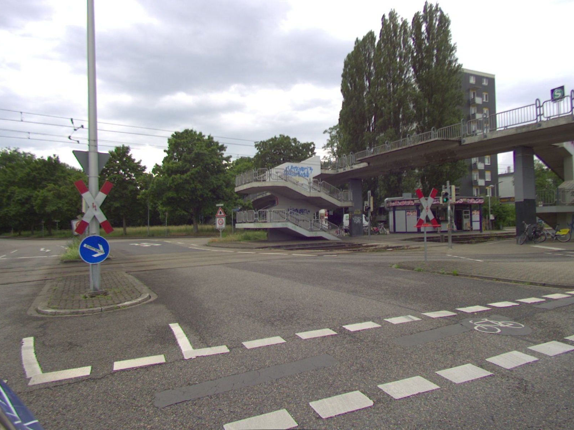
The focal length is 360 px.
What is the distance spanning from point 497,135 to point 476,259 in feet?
31.1

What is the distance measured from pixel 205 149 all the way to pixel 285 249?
1017 inches

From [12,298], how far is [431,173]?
184 ft

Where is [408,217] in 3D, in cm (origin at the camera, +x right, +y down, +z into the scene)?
(1135, 23, 3365)

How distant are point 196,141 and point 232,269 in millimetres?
36061

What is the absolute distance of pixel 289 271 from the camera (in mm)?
10814

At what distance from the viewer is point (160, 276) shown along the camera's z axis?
1092 centimetres

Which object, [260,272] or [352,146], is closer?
[260,272]

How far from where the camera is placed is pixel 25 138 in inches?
570

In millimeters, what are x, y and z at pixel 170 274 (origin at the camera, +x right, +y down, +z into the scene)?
(-3738, 1847, 11429)

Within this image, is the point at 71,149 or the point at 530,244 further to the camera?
the point at 530,244

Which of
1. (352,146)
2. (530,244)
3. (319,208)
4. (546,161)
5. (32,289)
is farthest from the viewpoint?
(352,146)

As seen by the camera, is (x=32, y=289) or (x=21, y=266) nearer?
(x=32, y=289)

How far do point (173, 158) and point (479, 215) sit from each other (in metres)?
34.9

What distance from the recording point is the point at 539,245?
17.3m

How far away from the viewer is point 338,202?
27.4 m

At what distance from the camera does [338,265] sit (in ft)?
39.0

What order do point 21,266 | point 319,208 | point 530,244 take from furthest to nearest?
point 319,208 > point 530,244 > point 21,266

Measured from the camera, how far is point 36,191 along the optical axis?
62.8 metres

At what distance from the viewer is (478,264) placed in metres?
10.5

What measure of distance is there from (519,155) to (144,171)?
43364 mm

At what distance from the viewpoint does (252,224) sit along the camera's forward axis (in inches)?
1199

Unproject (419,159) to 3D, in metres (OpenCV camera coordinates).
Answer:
(9.03, -3.72, 24.52)
